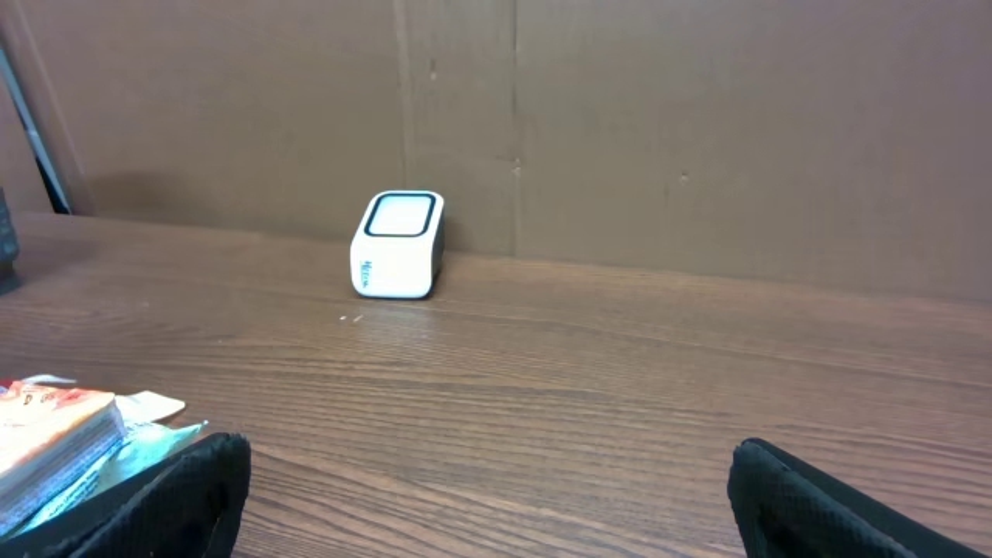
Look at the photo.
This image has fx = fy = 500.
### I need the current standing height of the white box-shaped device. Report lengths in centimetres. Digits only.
8.7

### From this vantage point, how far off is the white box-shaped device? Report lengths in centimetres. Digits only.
52.8

